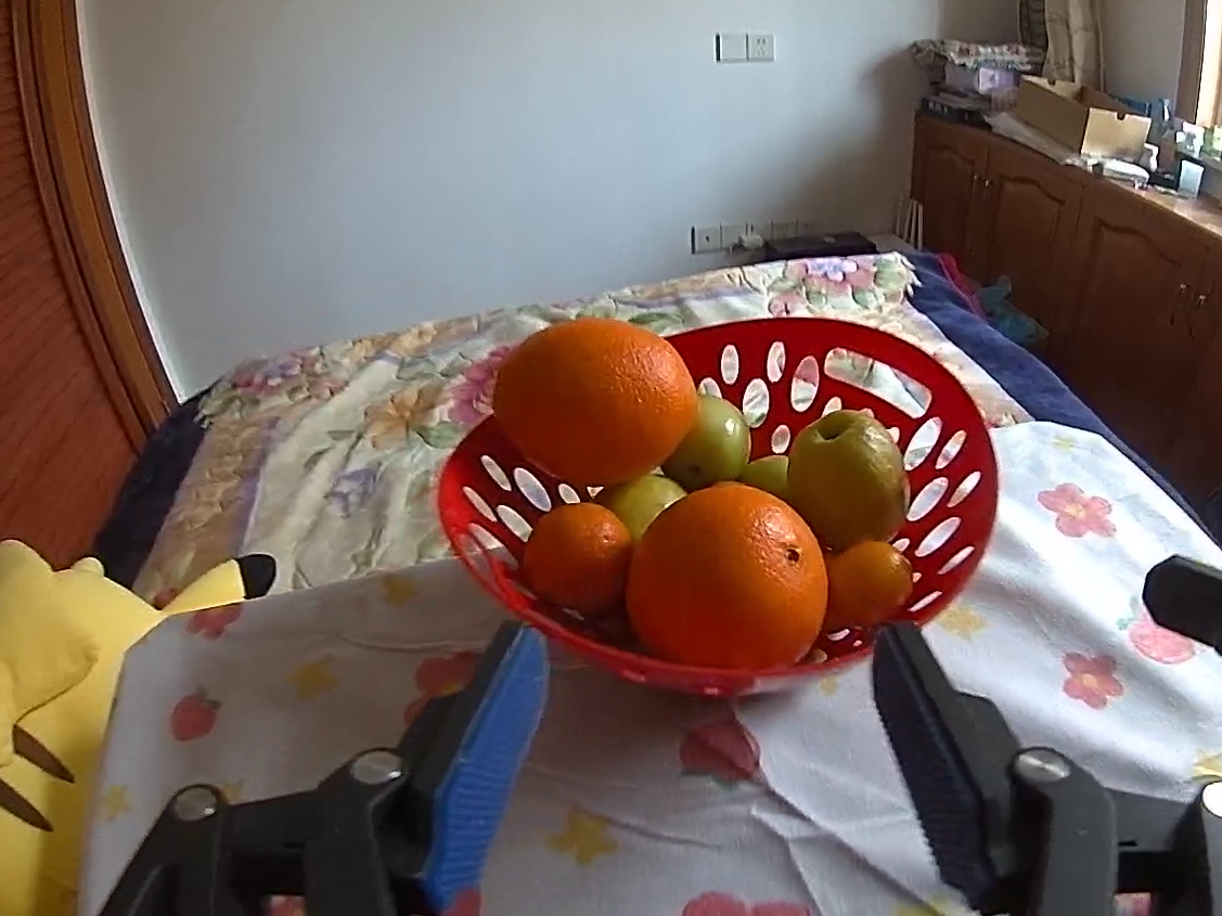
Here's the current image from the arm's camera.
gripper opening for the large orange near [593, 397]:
8.2 centimeters
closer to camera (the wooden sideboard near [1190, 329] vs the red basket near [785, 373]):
the red basket
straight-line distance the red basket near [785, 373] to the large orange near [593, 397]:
13.8 centimeters
